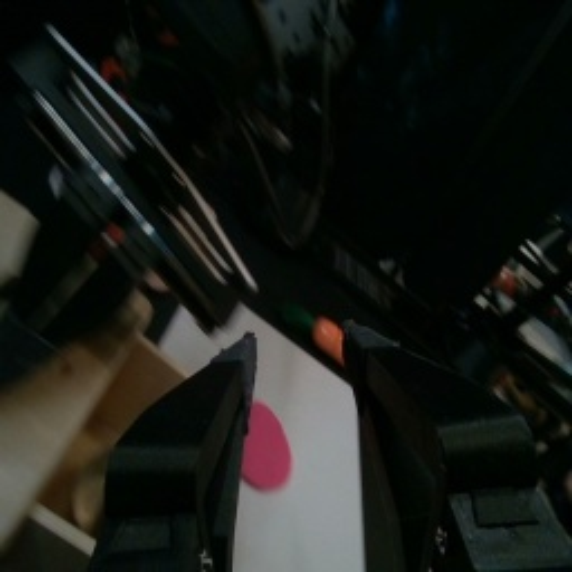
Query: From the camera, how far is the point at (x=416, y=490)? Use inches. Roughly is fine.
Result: About 4 inches.
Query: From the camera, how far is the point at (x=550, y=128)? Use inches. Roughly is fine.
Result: About 21 inches.
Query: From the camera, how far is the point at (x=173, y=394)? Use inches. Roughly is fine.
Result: About 4 inches.
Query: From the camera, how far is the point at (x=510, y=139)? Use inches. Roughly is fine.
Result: About 22 inches.
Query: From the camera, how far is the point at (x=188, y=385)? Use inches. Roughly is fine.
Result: About 4 inches.
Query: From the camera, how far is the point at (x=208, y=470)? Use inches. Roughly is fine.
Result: About 3 inches.
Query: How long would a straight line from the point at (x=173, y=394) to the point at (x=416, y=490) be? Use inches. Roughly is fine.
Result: About 3 inches.
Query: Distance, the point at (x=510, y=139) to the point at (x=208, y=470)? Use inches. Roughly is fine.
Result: About 25 inches.
